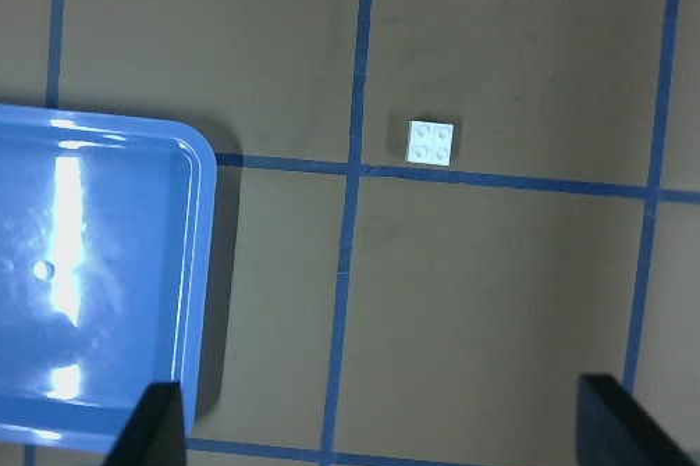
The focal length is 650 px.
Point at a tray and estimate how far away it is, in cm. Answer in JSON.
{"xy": [45, 233], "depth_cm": 52.4}
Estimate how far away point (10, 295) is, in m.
0.53
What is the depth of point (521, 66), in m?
0.51
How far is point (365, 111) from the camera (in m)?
0.51
